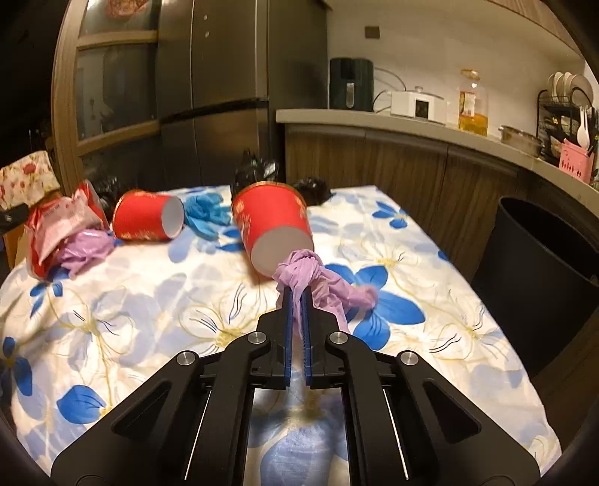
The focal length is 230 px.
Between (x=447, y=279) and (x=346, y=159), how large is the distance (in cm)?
66.4

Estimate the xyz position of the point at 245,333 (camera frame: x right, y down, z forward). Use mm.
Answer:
(-36, 68, 149)

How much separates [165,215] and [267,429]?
0.237 meters

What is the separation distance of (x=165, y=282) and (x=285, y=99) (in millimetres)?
894

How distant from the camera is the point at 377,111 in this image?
101.9 cm

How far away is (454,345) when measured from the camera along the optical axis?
130 mm

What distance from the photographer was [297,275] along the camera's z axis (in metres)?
0.129

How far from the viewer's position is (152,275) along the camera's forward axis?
19.6cm

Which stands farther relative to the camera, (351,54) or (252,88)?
(351,54)

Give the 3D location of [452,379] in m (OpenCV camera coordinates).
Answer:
(0.106, 0.096, 0.105)

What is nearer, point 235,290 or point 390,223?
point 235,290

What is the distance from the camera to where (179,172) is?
1051 mm

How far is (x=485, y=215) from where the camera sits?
0.607m

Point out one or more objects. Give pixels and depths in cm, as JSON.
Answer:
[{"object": "red paper cup", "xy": [273, 224], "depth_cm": 16.8}]

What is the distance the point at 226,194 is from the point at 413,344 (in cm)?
37.7

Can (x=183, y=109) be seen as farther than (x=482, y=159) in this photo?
Yes

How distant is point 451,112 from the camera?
88.0 cm

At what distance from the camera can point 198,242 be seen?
0.810 ft
